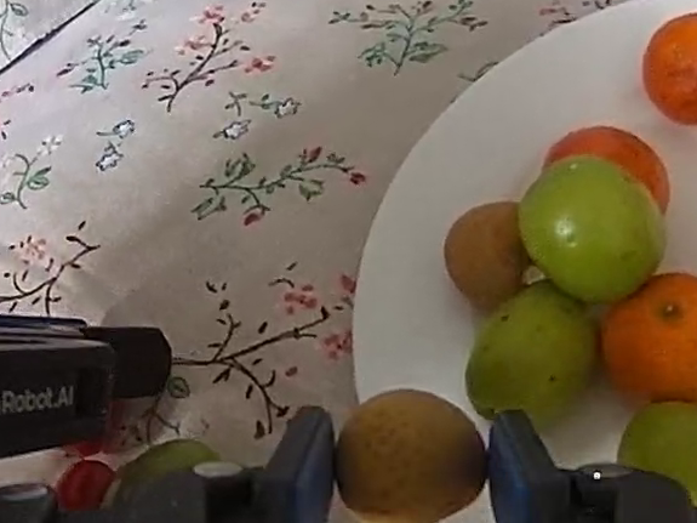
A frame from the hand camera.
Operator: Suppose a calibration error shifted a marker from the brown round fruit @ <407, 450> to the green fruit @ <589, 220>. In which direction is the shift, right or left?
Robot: right
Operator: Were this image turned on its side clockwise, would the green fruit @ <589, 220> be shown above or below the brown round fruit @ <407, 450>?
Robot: below
